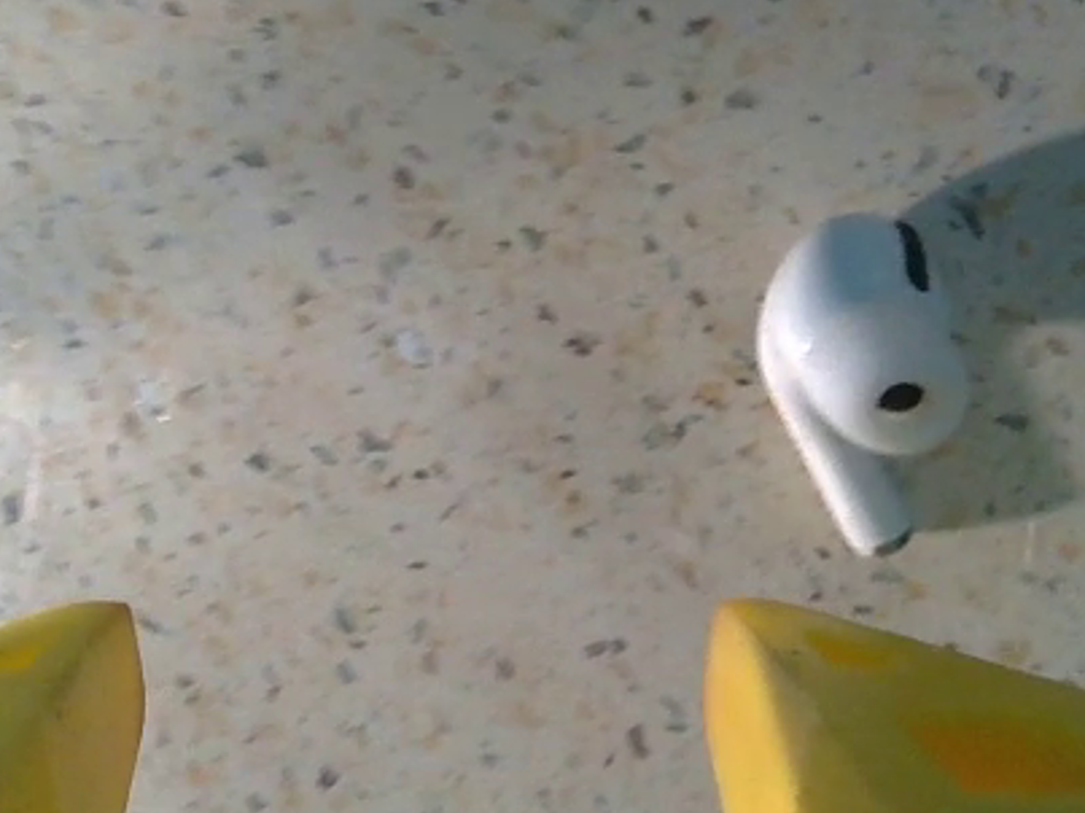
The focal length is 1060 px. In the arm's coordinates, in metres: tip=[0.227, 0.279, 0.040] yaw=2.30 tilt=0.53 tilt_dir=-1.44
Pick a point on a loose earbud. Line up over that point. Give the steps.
Loose earbud: at (865, 375)
Where the gripper would land: (537, 523)
Error right in the picture ≈ 0.035 m
Error up in the picture ≈ 0.025 m
Picture right, in the arm's axes = (cos(yaw), sin(yaw)) = (cos(2.30), sin(2.30)) = (-0.666, 0.746)
Picture up, in the arm's axes = (-sin(yaw), cos(yaw)) = (-0.746, -0.666)
Move = error right × picture right + error up × picture up = 0.035 × (-0.666, 0.746) + 0.025 × (-0.746, -0.666) = (-0.042, 0.009) m
Goal = tip + move = (0.227, 0.279) + (-0.042, 0.009) = (0.185, 0.288) m
Length of the move = √((-0.042)² + 0.009²) = 0.043 m
Already lined up (within 0.02 m)? 0.043 ≥ 0.02, so no
